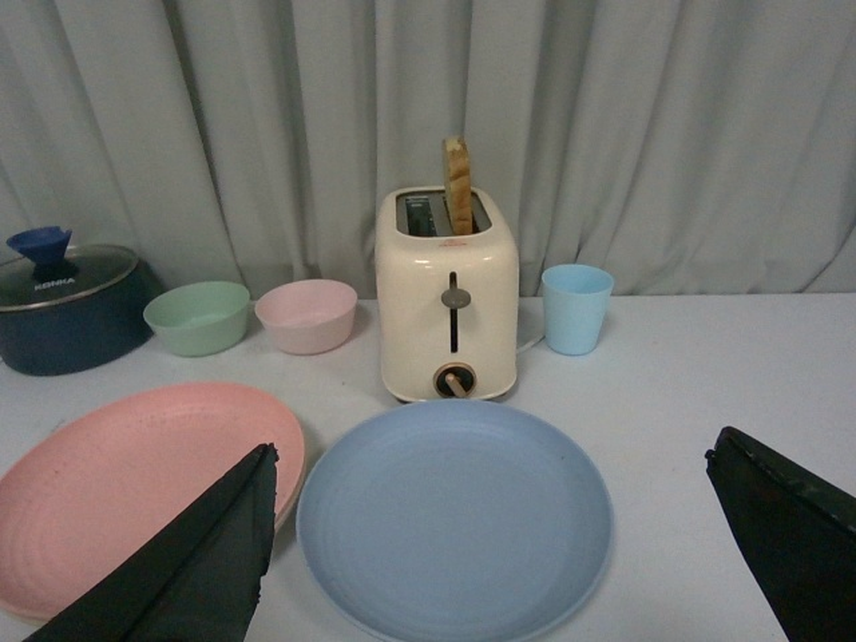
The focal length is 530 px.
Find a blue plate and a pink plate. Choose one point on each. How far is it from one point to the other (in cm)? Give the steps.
Blue plate: pixel (455, 516), depth ≈ 39.7 cm
Pink plate: pixel (127, 488), depth ≈ 42.8 cm
Difference across the image ≈ 26.4 cm
Depth difference = 42.8 - 39.7 = 3.1 cm
Straight-line distance = √(difference across the image² + depth difference²) = √(26.4² + 3.1²) = 26.6 cm
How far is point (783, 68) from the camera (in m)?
0.538
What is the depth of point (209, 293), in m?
0.665
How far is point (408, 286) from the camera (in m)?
0.451
